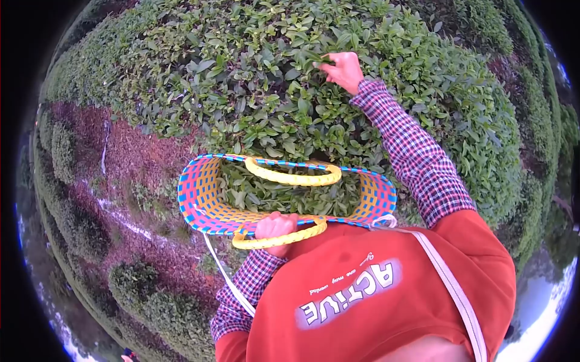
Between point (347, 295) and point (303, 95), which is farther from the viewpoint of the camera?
point (303, 95)

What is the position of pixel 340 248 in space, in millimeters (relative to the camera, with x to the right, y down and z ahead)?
(55, 88, 256)

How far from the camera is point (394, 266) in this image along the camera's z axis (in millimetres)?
188

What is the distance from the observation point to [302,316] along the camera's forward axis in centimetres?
17.5

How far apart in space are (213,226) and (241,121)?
0.857 feet

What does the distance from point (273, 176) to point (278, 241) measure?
0.085m

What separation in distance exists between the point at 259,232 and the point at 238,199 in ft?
0.609

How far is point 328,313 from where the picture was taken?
0.171 metres

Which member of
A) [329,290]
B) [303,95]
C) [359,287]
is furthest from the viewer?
[303,95]

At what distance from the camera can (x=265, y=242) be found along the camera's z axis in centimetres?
23.5

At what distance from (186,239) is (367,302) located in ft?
5.411

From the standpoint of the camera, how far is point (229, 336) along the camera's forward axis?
0.726ft

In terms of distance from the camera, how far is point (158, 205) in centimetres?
143.1

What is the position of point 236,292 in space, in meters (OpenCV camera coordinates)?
(-0.125, 0.199, 0.297)

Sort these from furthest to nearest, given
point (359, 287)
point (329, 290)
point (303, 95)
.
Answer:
point (303, 95) → point (329, 290) → point (359, 287)

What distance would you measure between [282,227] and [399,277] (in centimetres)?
21.8

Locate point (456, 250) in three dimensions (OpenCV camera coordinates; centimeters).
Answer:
(17.7, 7.3, 15.0)

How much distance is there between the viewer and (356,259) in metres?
0.227

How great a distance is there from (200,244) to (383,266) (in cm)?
171.2

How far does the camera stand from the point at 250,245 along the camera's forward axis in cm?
23.9

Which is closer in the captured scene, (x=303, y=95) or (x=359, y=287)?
(x=359, y=287)

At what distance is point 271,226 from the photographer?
33.8cm
